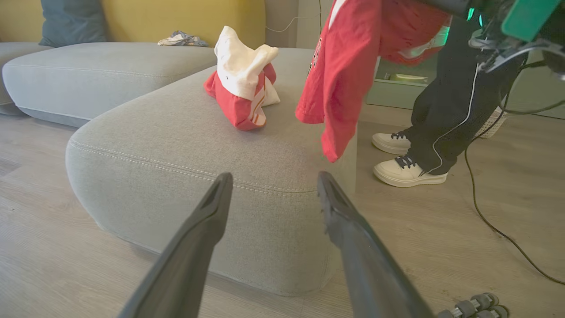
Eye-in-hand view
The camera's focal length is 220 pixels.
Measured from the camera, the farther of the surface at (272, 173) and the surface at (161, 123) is the surface at (161, 123).
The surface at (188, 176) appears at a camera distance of 323 mm.
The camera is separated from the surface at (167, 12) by 1139 mm.
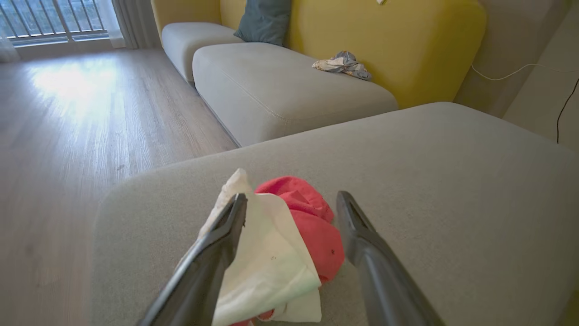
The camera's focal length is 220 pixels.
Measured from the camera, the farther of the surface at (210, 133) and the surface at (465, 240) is the surface at (210, 133).
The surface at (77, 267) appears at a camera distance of 614 mm.
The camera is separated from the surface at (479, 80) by 831 mm.
